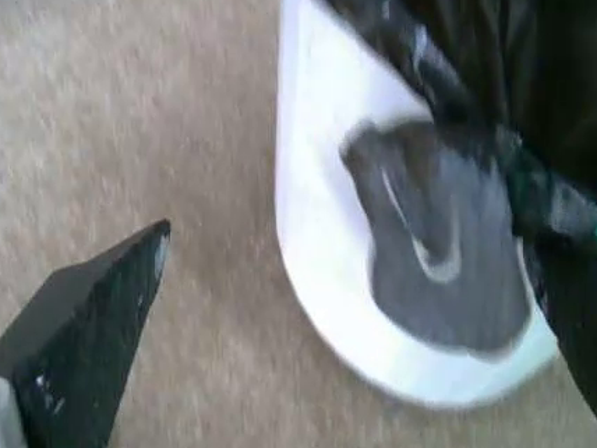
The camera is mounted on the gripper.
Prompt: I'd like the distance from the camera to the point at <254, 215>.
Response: Looks like 32.5 centimetres.

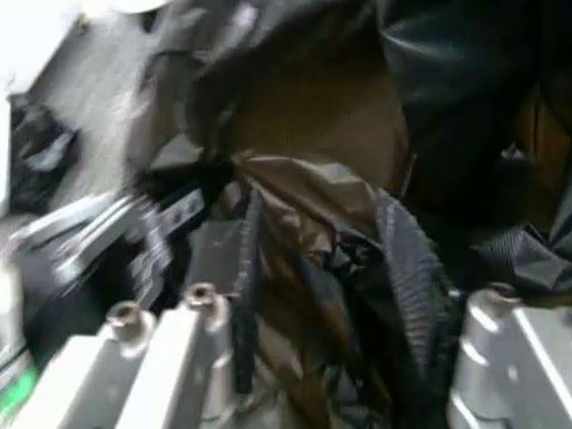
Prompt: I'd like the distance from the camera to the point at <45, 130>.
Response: Looks like 82.1 centimetres.

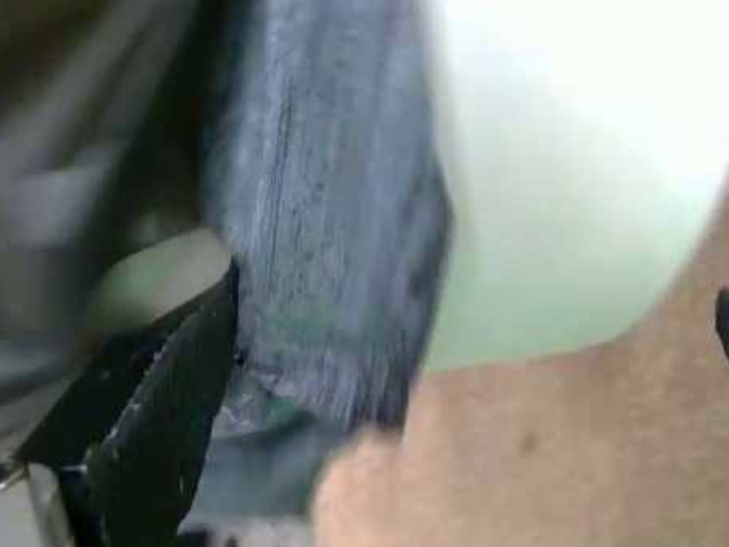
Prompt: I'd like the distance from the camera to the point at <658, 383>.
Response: Looks like 41.2 centimetres.

